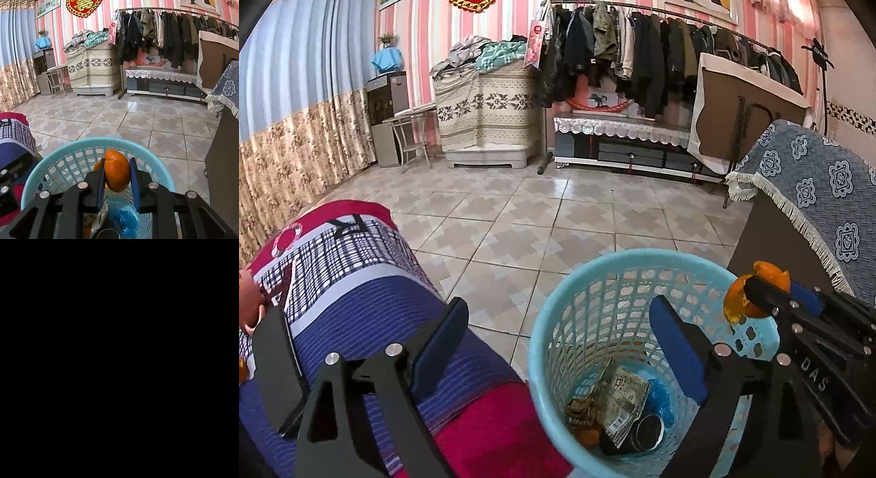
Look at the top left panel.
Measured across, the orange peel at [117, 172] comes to 21 millimeters.
